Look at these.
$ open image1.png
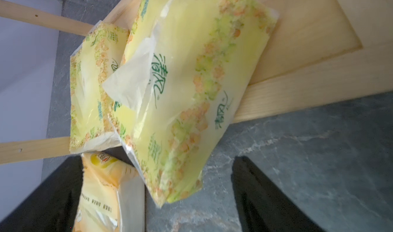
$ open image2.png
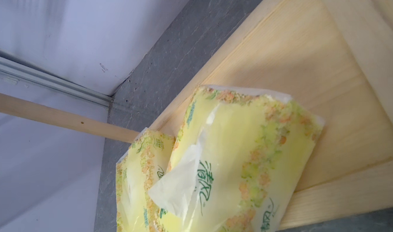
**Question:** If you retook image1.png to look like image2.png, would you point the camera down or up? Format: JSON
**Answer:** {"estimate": "up"}

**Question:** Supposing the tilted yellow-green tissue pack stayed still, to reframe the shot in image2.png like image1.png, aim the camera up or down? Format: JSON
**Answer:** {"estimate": "down"}

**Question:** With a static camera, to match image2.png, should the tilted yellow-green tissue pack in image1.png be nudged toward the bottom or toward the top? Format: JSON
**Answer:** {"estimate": "toward the bottom"}

